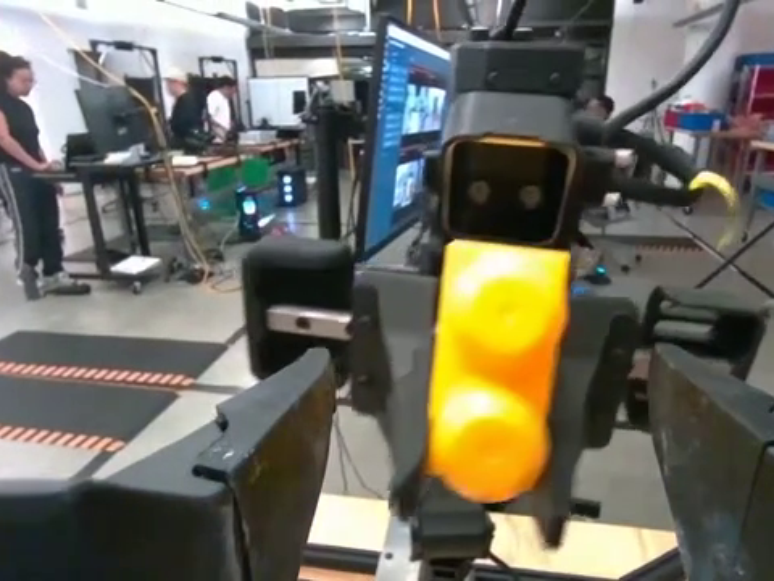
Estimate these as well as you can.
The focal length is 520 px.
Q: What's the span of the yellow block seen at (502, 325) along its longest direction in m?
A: ~0.062m
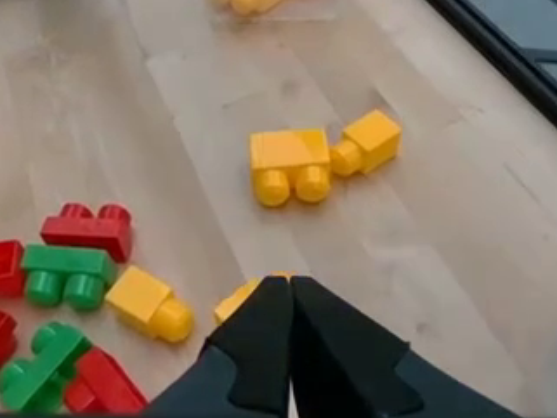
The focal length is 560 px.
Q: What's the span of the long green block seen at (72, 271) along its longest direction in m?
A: ~0.062m
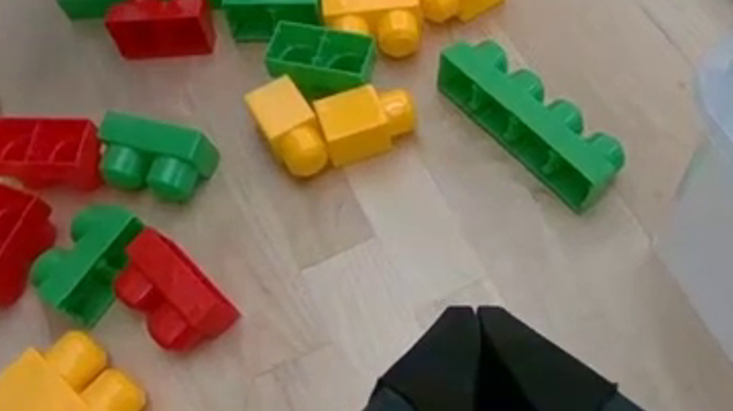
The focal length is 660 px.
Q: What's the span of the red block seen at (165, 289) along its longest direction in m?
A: ~0.067m
